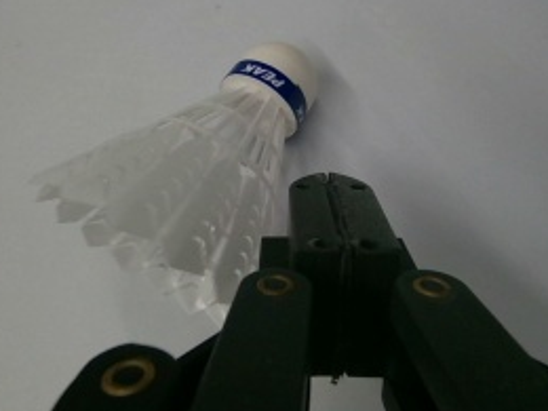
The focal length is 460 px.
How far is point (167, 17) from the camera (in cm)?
18.4
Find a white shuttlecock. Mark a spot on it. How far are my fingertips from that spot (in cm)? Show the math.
Where the fingertips would meet: pixel (315, 203), depth ≈ 11.2 cm
White shuttlecock: pixel (167, 192), depth ≈ 14.7 cm
Forward = object depth − fingertip depth = 14.7 − 11.2 = 3.5 cm
Right of the fingertips ≈ -4.5 cm
Down from the fingertips ≈ -0.1 cm
Distance = √(forward² + right² + down²) = √(3.5² + (-4.5)² + (-0.1)²) = 5.7 cm
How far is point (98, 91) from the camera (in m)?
0.182
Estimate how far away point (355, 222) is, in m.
0.085
